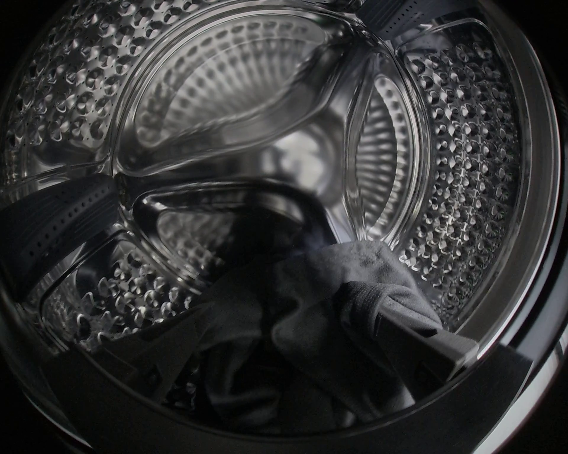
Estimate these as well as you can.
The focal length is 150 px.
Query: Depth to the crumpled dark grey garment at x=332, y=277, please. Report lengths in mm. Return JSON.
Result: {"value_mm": 102}
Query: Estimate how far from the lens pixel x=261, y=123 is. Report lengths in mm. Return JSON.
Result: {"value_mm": 137}
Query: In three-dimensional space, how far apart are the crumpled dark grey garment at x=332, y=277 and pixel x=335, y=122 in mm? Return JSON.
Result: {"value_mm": 156}
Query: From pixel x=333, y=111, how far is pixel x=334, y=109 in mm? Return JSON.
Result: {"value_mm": 3}
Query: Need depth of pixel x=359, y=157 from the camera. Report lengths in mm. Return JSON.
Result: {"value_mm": 177}
